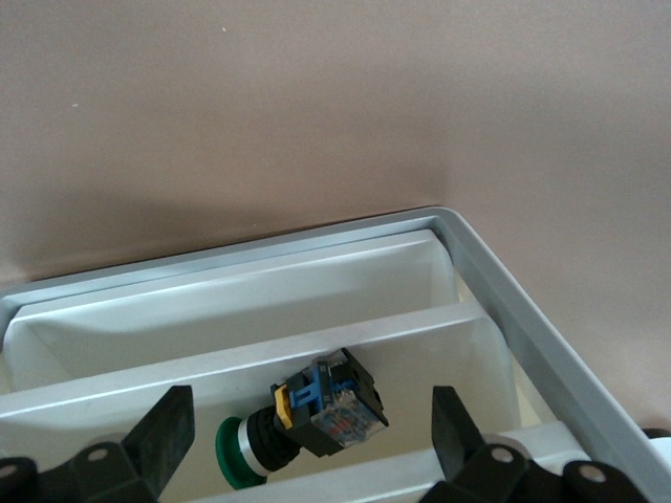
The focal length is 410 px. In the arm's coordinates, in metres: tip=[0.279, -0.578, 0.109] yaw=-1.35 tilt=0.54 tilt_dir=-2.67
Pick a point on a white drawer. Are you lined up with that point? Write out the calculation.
White drawer: at (252, 356)
Where the gripper would land: (313, 409)
Offset right in the picture ≈ -0.025 m
Offset up in the picture ≈ 0.000 m
Picture right, in the arm's axes = (cos(yaw), sin(yaw)) = (cos(-1.35), sin(-1.35)) = (0.219, -0.976)
Picture up, in the arm's axes = (-sin(yaw), cos(yaw)) = (0.976, 0.219)
Move = offset right × picture right + offset up × picture up = -0.025 × (0.219, -0.976) + 0.000 × (0.976, 0.219) = (-0.005, 0.024) m
New position = tip + move = (0.279, -0.578) + (-0.005, 0.024) = (0.274, -0.554) m
Distance to move = √((-0.005)² + 0.024²) = 0.025 m
Lined up (within 0.02 m)? 0.025 ≥ 0.02, so no
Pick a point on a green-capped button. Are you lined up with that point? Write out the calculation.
Green-capped button: at (237, 466)
Where the gripper would land: (313, 409)
Offset right in the picture ≈ -0.038 m
Offset up in the picture ≈ -0.046 m
Picture right, in the arm's axes = (cos(yaw), sin(yaw)) = (cos(-1.35), sin(-1.35)) = (0.219, -0.976)
Picture up, in the arm's axes = (-sin(yaw), cos(yaw)) = (0.976, 0.219)
Move = offset right × picture right + offset up × picture up = -0.038 × (0.219, -0.976) + (-0.046) × (0.976, 0.219) = (-0.053, 0.027) m
New position = tip + move = (0.279, -0.578) + (-0.053, 0.027) = (0.226, -0.551) m
Distance to move = √((-0.053)² + 0.027²) = 0.059 m
Lined up (within 0.02 m)? 0.059 ≥ 0.02, so no
